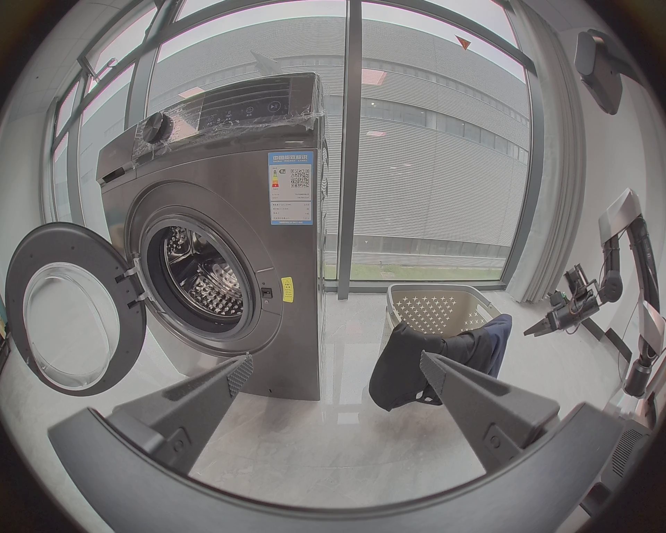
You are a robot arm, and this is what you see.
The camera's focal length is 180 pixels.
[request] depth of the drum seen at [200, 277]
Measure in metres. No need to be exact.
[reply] 0.64
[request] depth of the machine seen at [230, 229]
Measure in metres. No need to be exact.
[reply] 0.29
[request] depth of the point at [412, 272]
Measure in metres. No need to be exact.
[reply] 1.22
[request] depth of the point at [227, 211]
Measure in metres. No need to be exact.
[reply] 0.27
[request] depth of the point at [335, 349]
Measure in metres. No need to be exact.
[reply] 0.76
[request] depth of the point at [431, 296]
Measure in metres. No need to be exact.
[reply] 0.62
